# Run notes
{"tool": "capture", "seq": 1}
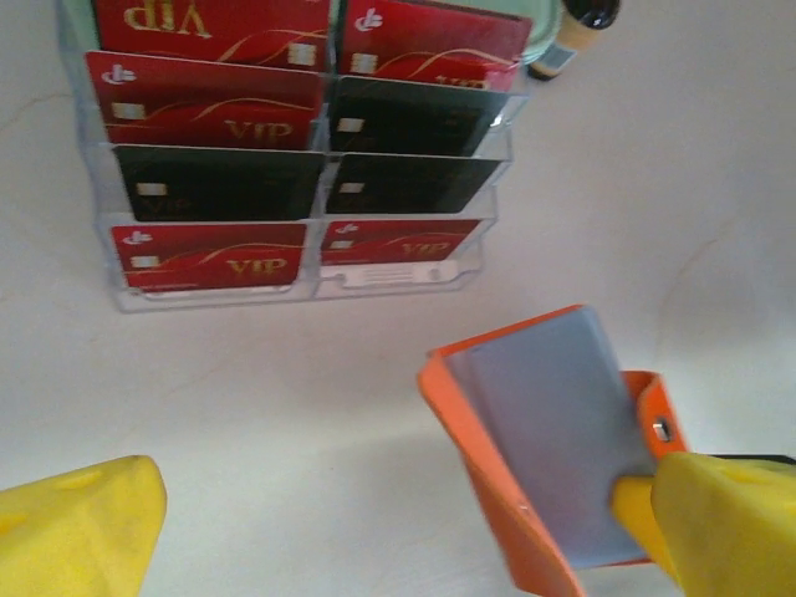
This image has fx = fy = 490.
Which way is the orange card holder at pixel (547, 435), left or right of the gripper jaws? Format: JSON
{"result": "right"}
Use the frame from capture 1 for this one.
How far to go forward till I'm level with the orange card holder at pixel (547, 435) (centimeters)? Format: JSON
{"result_cm": 8.0}
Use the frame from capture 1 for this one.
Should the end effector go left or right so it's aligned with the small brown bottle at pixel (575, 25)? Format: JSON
{"result": "right"}
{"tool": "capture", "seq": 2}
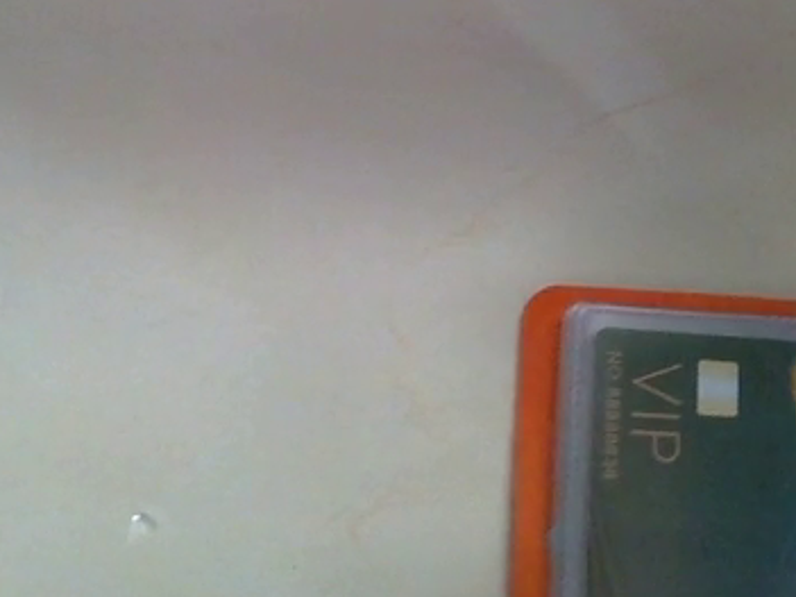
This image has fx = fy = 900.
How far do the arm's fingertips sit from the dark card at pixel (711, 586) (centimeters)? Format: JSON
{"result_cm": 10.5}
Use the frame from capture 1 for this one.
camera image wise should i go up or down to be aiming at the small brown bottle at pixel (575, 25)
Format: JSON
{"result": "up"}
